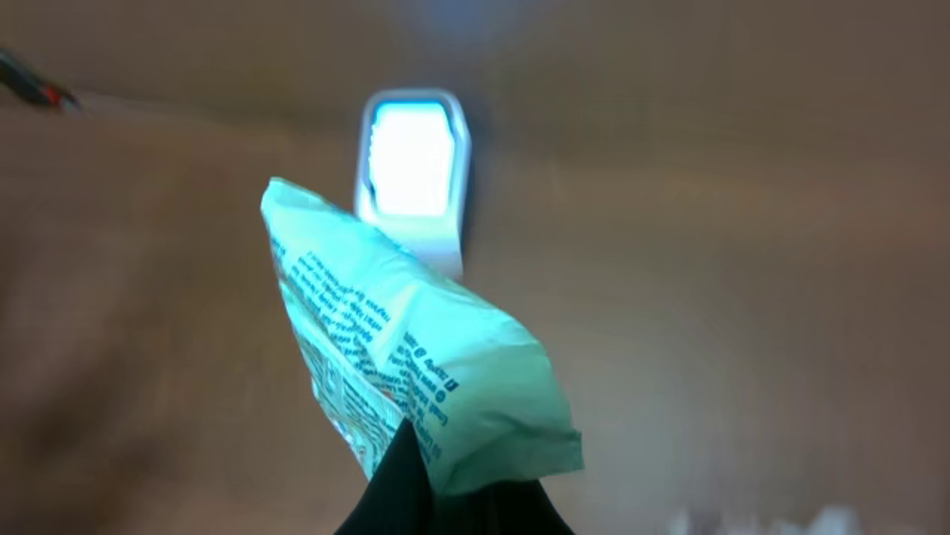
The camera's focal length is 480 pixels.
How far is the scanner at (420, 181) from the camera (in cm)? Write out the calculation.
Actual size ≈ 9.2 cm
Edges: (356, 177), (466, 185)
Size in the image = sqrt((466 - 356)^2 + (185 - 177)^2) = 110 px
Distance = focal length * actual size / size in the image = 480 * 9.2 / 110 = 40.1 cm
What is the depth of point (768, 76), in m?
0.391
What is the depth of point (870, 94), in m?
0.387
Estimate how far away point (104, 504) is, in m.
0.398
